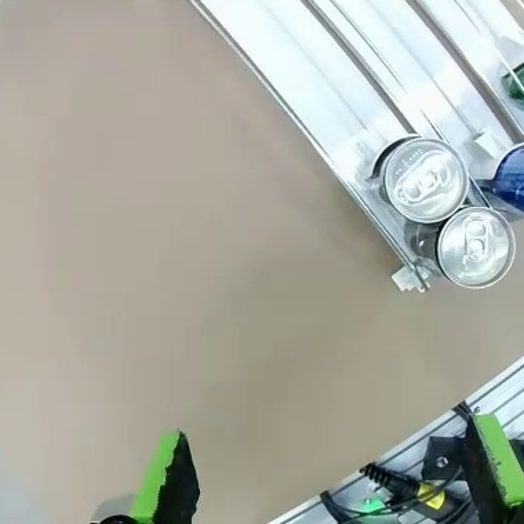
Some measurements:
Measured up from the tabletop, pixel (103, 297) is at 0 centimeters.
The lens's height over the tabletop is 42 centimeters.
